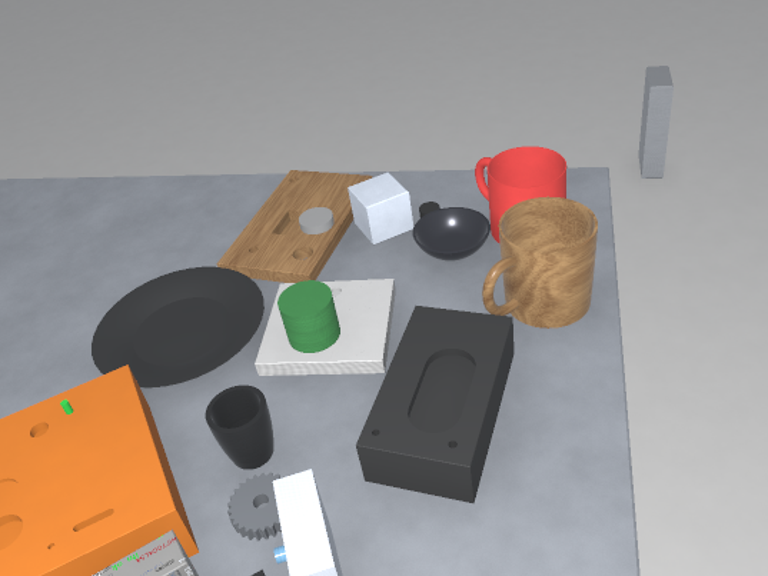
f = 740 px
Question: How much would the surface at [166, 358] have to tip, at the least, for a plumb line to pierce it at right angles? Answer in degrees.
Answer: 2

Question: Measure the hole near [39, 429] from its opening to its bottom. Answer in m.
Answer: 0.007

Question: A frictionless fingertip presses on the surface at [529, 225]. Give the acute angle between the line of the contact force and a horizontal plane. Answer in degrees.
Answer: 1

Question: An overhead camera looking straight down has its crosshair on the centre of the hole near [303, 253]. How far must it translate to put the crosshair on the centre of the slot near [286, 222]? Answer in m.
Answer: 0.066

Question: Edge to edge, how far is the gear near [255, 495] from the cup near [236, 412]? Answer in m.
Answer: 0.012

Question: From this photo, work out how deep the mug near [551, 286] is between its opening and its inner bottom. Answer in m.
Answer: 0.085

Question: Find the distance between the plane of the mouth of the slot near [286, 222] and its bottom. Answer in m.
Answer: 0.014

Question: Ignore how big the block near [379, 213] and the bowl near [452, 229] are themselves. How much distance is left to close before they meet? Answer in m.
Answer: 0.019

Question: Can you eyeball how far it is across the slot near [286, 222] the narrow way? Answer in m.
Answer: 0.019

